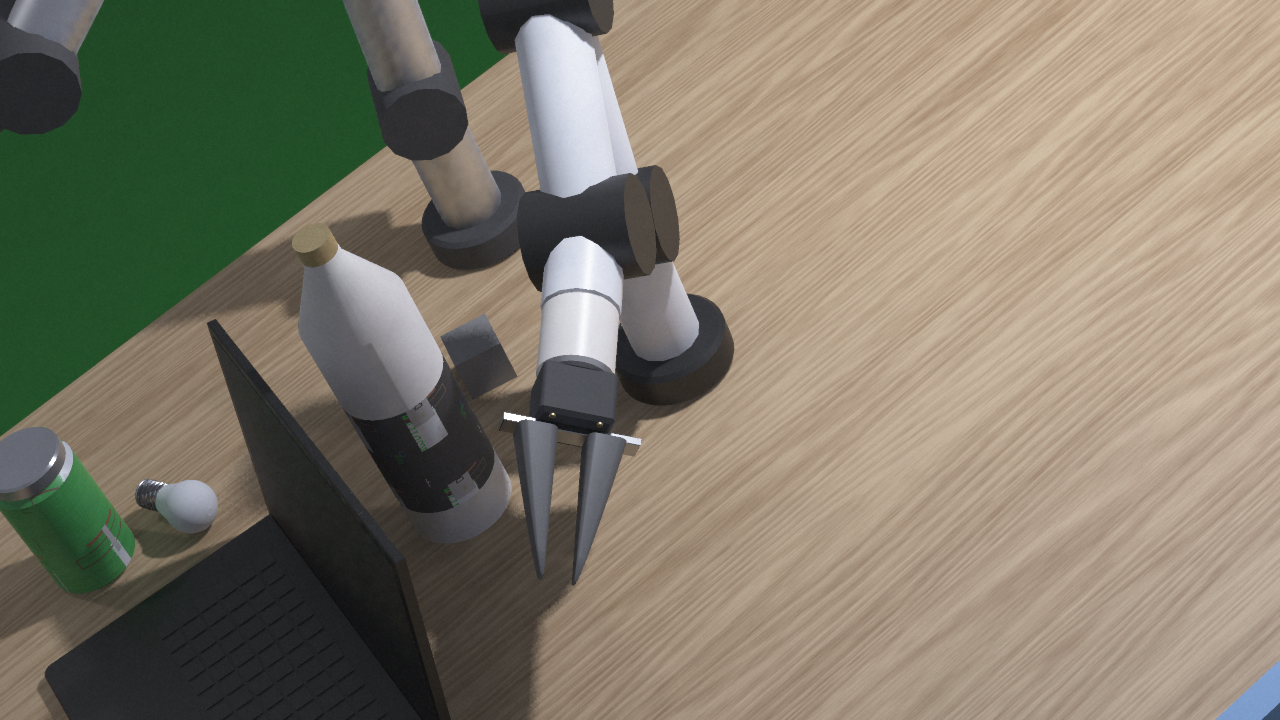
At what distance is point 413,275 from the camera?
2251 mm

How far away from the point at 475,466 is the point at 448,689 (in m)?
0.181

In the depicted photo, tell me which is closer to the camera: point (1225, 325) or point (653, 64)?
point (1225, 325)

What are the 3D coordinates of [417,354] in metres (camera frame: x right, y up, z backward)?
(-0.169, 0.004, -1.886)

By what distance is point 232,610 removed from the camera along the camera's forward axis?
2.019 meters

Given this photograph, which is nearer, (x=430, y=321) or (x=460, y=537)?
(x=460, y=537)

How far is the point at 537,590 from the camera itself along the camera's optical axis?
1.948 metres

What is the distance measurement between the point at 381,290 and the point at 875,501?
0.408 meters

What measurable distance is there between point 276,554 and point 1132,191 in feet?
2.505

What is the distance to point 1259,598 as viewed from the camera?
173.4cm

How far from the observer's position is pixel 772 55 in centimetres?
230.3

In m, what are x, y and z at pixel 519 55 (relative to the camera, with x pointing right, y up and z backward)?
(-0.090, 0.227, -1.854)

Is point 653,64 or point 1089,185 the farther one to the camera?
point 653,64

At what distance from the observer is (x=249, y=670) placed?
196.9 cm

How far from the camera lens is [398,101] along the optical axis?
209.3cm

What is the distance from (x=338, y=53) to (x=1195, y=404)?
90.62 inches

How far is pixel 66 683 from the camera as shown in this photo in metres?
2.023
